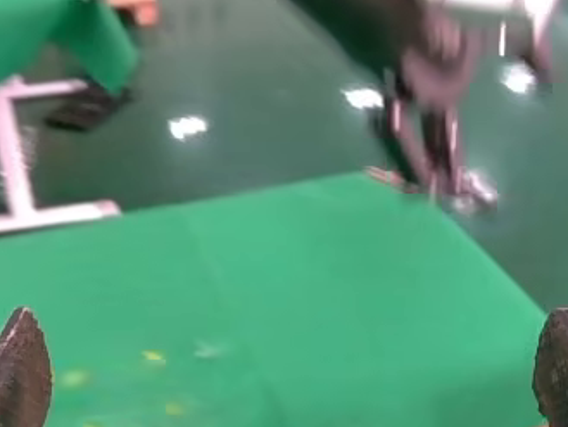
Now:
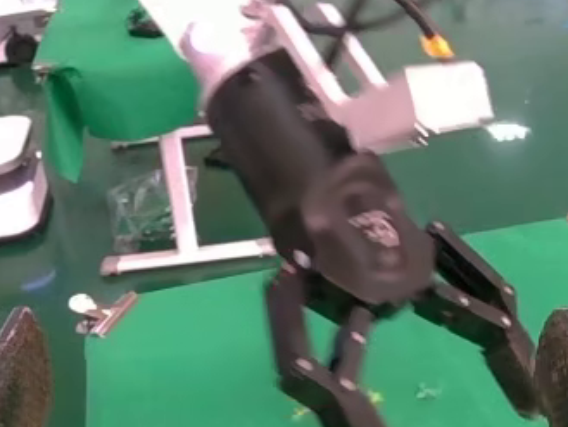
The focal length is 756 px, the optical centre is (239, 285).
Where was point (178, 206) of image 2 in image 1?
[9, 169]
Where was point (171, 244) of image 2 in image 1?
[5, 208]
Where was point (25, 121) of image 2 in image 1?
out of view
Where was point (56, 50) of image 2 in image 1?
out of view
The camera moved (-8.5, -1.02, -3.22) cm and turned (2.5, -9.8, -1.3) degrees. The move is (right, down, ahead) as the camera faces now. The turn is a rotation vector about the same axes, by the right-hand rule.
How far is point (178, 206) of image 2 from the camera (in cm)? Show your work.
Match in image 1: (9, 169)
Lens distortion: small
Corrected for the turn = (9, 169) rotated by (-2.5, 9.8, 1.3) degrees = (148, 203)
Disparity in x = 148 - 178 = -30 px
Pixels from centre = 148 - 239 = -91 px
Depth = (focal length × move right - pixels from centre × move ahead) / disparity = (756 × (-8.5) - (-91) × (-3.22)) / (-30) = (-6426 - 293.02) / (-30) = -6719.02 / (-30) = 224.0 cm
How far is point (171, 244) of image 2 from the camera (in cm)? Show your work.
Match in image 1: (5, 208)
Lens distortion: small
Corrected for the turn = (5, 208) rotated by (-2.5, 9.8, 1.3) degrees = (143, 240)
Disparity in x = 143 - 171 = -28 px
Pixels from centre = 143 - 239 = -96 px
Depth = (focal length × move right - pixels from centre × move ahead) / disparity = (756 × (-8.5) - (-96) × (-3.22)) / (-28) = (-6426 - 309.12) / (-28) = -6735.12 / (-28) = 240.5 cm
